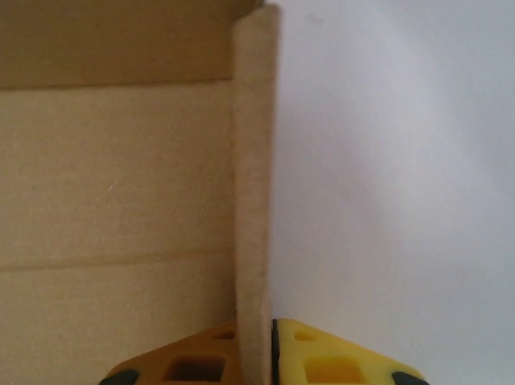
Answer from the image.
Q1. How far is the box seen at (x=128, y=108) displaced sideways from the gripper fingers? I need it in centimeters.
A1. 4.1 cm left

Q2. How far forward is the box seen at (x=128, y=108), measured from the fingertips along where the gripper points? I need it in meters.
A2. approximately 0.034 m

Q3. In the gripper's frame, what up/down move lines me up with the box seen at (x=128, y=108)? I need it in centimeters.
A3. 5.6 cm up

